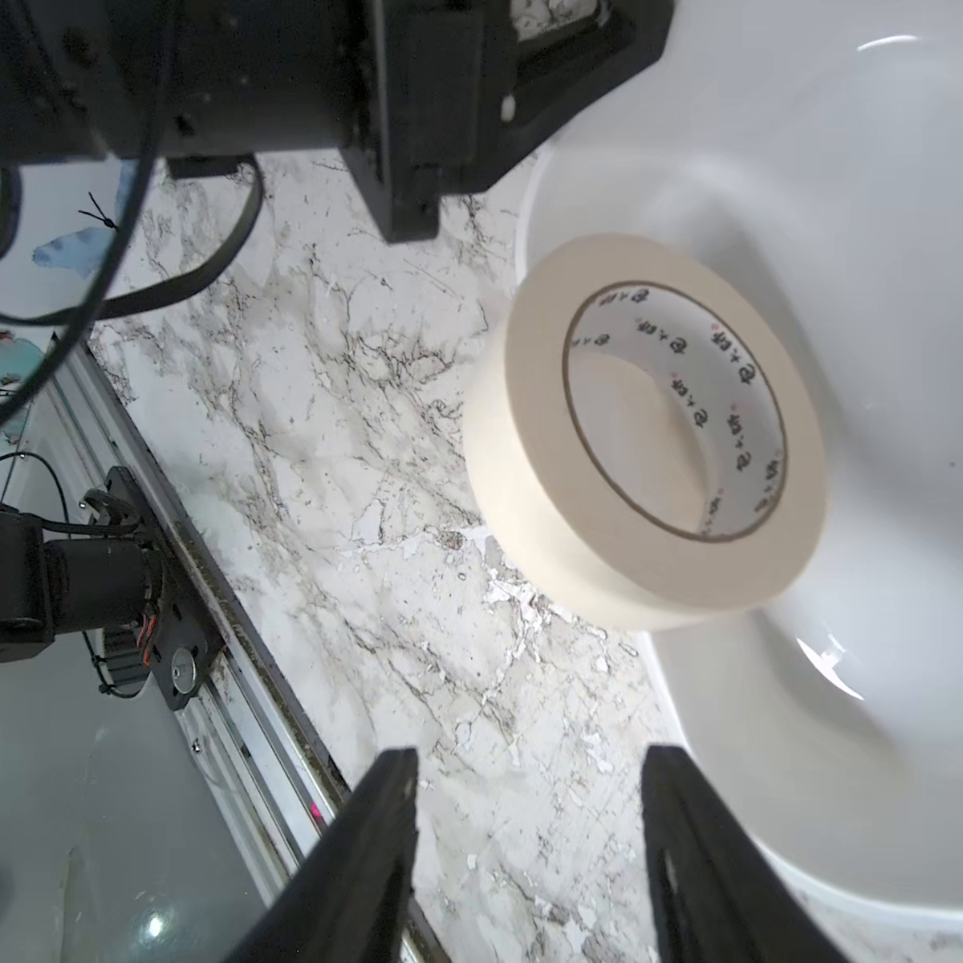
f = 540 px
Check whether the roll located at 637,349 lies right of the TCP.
yes
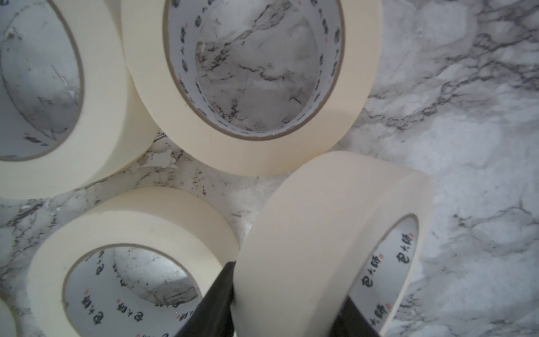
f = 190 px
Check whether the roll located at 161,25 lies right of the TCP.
no
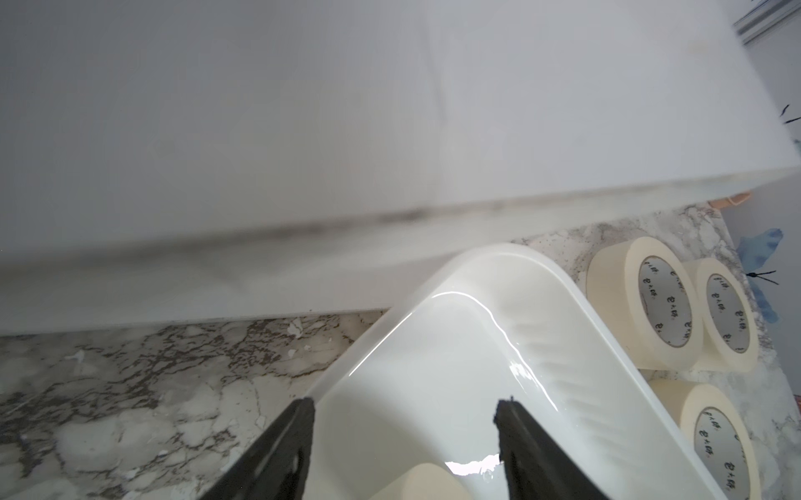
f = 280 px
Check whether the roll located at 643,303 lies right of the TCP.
yes
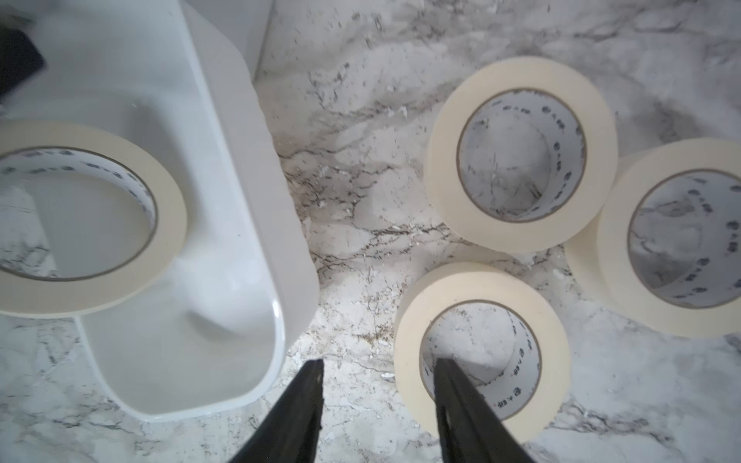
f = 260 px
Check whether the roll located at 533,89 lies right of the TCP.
yes
